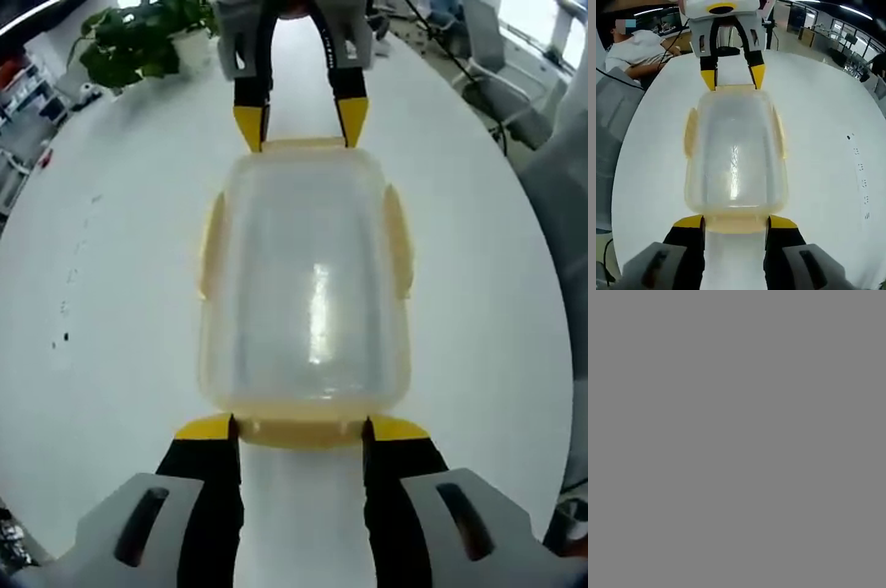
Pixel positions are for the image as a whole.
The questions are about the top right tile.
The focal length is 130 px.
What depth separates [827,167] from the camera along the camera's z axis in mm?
211

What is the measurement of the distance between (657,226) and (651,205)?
4.0cm

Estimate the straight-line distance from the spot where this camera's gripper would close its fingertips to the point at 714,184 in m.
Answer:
0.08

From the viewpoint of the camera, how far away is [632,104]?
281 mm

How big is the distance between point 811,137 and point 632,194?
0.39 meters

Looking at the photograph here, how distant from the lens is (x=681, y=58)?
427 millimetres

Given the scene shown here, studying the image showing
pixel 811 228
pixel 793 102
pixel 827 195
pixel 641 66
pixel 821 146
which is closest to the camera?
pixel 811 228

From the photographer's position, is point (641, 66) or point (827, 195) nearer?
point (827, 195)

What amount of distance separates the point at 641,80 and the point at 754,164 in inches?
36.24

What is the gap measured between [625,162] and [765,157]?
30.4cm

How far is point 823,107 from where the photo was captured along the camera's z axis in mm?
292

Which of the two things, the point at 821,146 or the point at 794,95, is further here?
the point at 794,95

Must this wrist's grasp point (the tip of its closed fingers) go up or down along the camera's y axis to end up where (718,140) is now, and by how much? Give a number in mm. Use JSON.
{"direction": "up", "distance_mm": 72}

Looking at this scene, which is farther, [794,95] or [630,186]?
[794,95]

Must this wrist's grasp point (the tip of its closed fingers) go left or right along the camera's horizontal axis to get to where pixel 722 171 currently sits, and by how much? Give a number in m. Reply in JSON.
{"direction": "left", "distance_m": 0.033}

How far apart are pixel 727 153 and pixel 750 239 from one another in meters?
0.14

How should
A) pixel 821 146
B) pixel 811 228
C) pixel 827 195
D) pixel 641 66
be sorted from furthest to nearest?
1. pixel 641 66
2. pixel 821 146
3. pixel 827 195
4. pixel 811 228

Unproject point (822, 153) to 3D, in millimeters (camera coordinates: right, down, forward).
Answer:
(168, 14, 224)

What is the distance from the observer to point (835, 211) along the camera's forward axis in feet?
0.55

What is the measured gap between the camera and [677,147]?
0.22 meters

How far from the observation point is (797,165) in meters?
0.21

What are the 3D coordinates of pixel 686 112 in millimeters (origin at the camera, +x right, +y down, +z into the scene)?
(-122, -76, 263)

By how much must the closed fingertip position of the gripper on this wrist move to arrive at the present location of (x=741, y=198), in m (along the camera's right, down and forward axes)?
(-0.003, 0.014, 0.053)

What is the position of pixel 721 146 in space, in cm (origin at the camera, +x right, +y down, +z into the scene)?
(-3.2, 0.1, 21.3)

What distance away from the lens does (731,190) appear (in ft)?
0.60

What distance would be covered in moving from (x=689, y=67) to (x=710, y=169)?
1.290 ft

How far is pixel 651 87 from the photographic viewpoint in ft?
1.07
